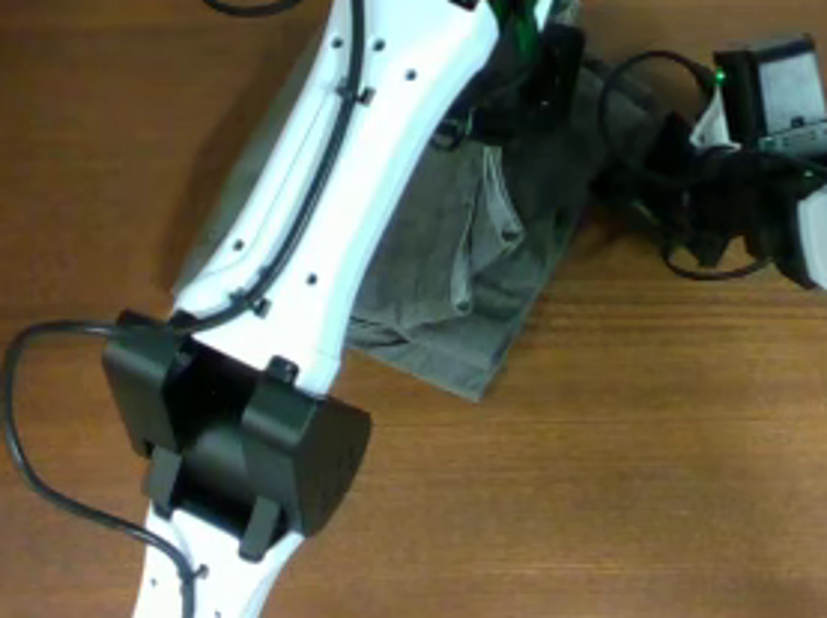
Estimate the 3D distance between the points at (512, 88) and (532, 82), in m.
0.03
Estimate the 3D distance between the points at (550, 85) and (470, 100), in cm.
4.8
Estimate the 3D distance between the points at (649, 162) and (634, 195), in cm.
2.4
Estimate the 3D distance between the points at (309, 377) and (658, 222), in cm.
41.0
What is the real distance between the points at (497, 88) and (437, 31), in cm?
14.9
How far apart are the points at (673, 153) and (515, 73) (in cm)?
23.7
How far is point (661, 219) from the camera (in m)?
0.90
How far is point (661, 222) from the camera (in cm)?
90.1
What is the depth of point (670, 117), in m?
0.90
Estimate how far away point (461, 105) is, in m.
0.72
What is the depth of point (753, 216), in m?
0.77
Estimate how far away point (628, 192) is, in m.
0.89
